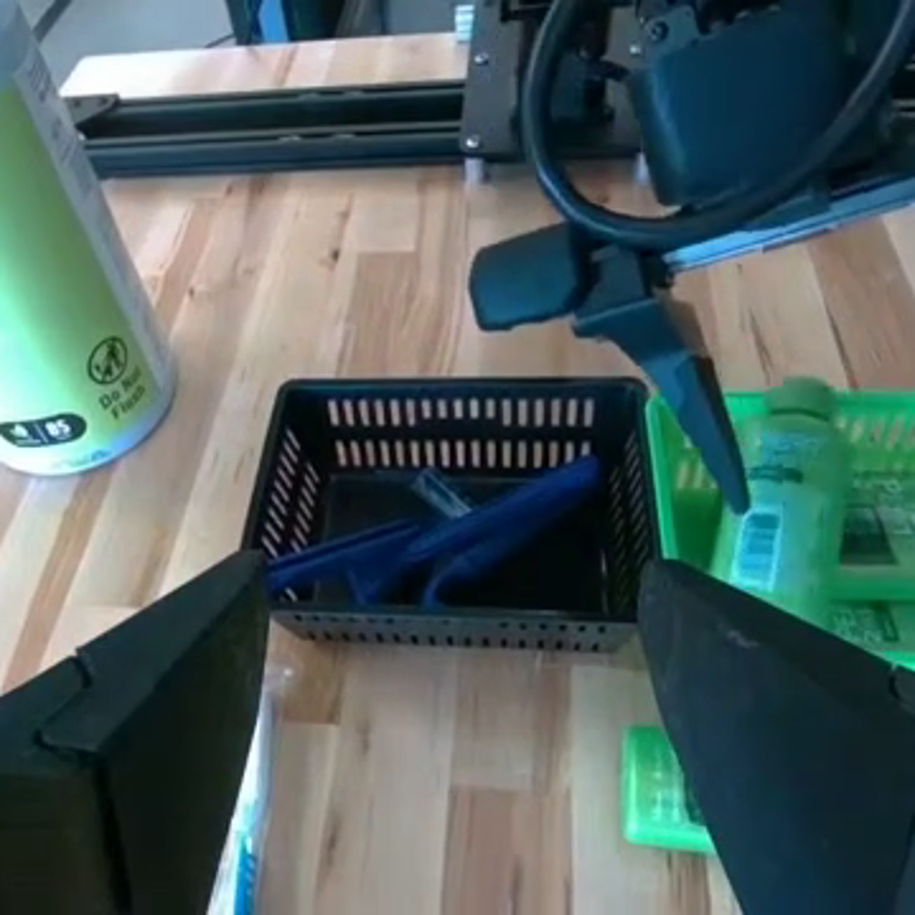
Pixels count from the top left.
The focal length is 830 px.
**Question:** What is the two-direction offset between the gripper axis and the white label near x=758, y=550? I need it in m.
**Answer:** 0.118 metres to the right; 0.067 metres down

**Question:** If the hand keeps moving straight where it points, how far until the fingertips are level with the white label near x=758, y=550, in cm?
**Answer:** 15.7 centimetres

